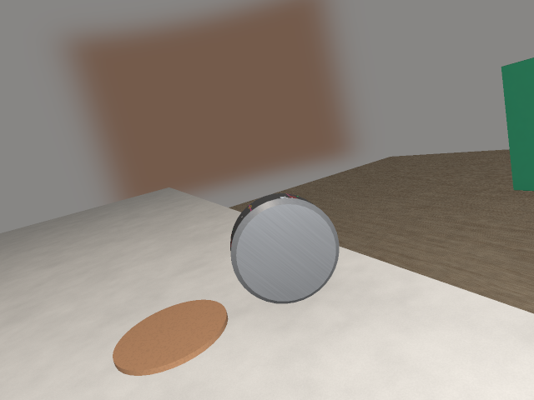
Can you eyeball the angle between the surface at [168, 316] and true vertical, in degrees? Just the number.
90
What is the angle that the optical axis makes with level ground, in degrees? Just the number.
10
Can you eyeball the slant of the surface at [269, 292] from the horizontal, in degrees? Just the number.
90
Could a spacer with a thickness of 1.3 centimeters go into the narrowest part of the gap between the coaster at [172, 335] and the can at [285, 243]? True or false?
true
